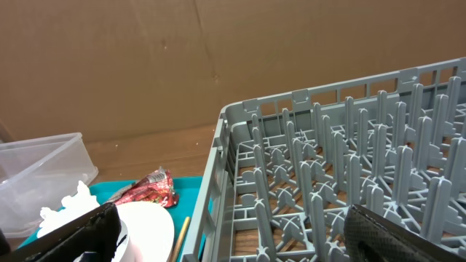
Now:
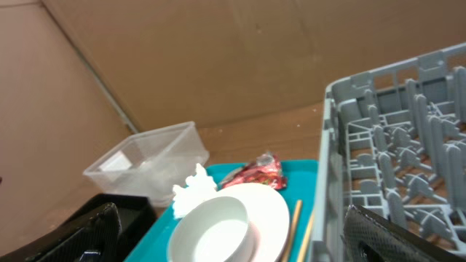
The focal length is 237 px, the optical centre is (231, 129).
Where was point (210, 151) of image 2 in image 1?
[100, 168]
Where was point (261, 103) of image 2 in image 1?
[163, 119]
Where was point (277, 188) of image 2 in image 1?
[166, 205]
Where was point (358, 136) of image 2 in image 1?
[246, 155]
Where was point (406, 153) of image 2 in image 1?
[280, 170]
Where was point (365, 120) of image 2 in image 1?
[253, 141]
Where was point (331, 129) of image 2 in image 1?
[220, 147]
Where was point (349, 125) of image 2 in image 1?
[240, 145]
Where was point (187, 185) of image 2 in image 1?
[63, 207]
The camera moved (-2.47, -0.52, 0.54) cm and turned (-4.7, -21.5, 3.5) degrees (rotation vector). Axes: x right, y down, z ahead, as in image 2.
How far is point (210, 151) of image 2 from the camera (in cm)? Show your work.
In image 1: (100, 168)
Lens distortion: small
With the camera's turn undone = (100, 168) rotated by (4.7, 21.5, -3.5) degrees = (202, 149)
Disparity in x = 202 - 210 = -8 px, too small to triangulate
Depth by eye ~ 65.2 cm
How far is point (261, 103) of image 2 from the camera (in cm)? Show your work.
In image 1: (163, 119)
Lens distortion: small
With the camera's turn undone = (163, 119) rotated by (4.7, 21.5, -3.5) degrees = (253, 101)
Disparity in x = 253 - 261 = -8 px, too small to triangulate
Depth by eye ~ 68.6 cm
